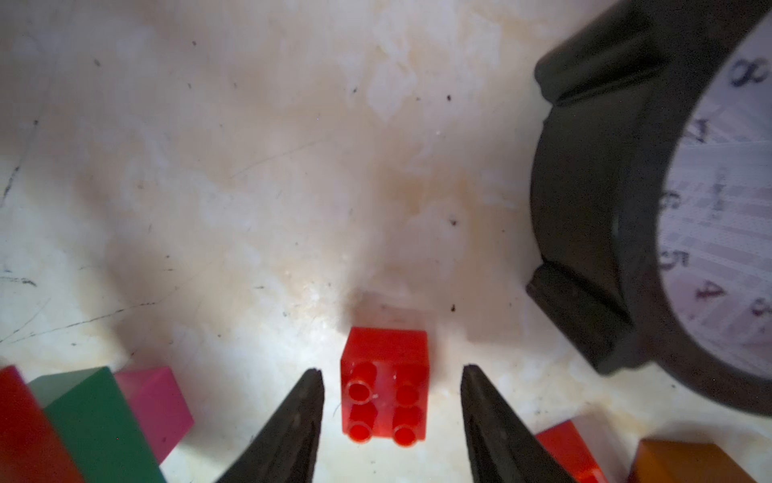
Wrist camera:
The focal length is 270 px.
> Sideways adjustment for the pink block seen at (151, 391), in millimeters? Answer in JSON. Use signs: + is right.
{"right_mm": -103}
> Could you work out how far sideways the hand must move to line up with the small red block seen at (561, 440), in millimeters? Answer in JSON. Use signs: + is right.
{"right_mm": 71}
> How far does the small red block seen at (561, 440) lie from the point of view of this shot, in millimeters? Answer in JSON.
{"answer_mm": 112}
> how far forward must the claw go to be level with the pink block seen at (151, 391)
Report lengths in millimeters. Answer in JSON.
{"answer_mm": 14}
> In the wrist-mounted camera's picture, how far above or below the tool's aim does the small red block seen at (561, 440) appear, in millimeters? Answer in JSON. Count up as positive.
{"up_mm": -32}
